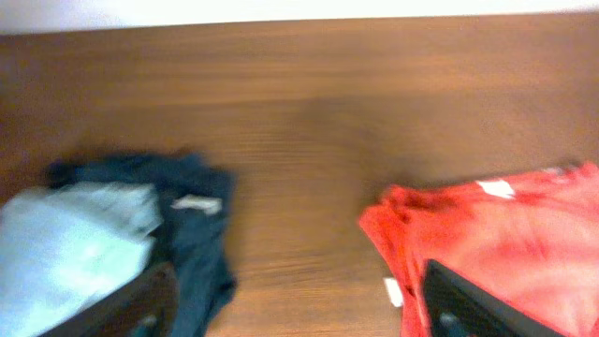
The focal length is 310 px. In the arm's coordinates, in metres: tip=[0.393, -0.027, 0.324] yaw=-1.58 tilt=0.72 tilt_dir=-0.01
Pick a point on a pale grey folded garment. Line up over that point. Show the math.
Pale grey folded garment: at (65, 248)
Where the gripper would land: (298, 255)
Gap right in the picture ≈ -0.251 m
Gap up in the picture ≈ 0.006 m
Picture right, in the arm's axes = (cos(yaw), sin(yaw)) = (cos(-1.58), sin(-1.58)) = (-0.009, -1.000)
Picture up, in the arm's axes = (-sin(yaw), cos(yaw)) = (1.000, -0.009)
Move = gap right × picture right + gap up × picture up = -0.251 × (-0.009, -1.000) + 0.006 × (1.000, -0.009) = (0.008, 0.251) m
Target = tip + move = (0.393, -0.027) + (0.008, 0.251) = (0.401, 0.224) m
Distance to move = √(0.008² + 0.251²) = 0.251 m
Lined up before the move (within 0.02 m)? 0.251 ≥ 0.02, so no
